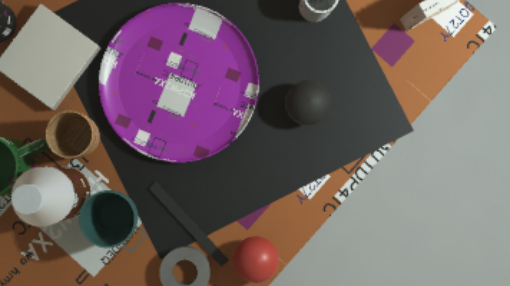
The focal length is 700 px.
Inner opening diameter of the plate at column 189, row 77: 0.200 meters
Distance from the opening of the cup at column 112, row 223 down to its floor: 0.071 meters
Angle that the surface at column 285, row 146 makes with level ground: 0°
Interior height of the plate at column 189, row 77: 0.013 meters
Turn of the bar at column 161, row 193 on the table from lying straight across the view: 47°
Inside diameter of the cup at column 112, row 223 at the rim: 0.062 meters
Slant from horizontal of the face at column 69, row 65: 0°
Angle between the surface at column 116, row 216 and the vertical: 90°
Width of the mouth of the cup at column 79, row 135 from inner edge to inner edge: 0.052 meters
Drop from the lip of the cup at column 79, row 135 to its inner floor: 0.079 meters
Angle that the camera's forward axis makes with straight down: 4°
